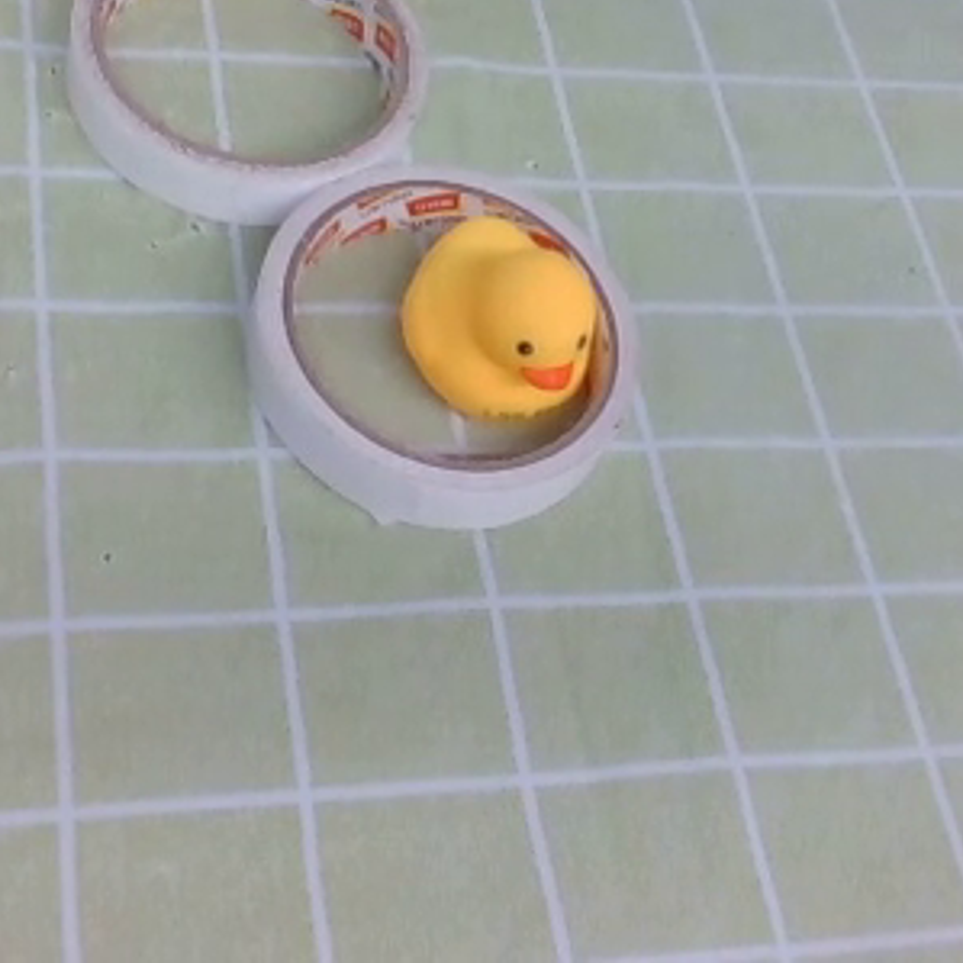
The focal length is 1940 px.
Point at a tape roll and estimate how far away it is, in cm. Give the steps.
Position in the image: (368, 465)
Edges: (249, 349), (636, 349)
Span in pixels = 636 - 249 = 387 px
Actual span: about 9.5 cm
Depth = focal length * actual span / span in pixels = 1940 * 9.5 / 387 = 47.6 cm
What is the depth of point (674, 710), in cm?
43.5
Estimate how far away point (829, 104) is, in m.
0.568
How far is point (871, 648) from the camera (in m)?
0.458
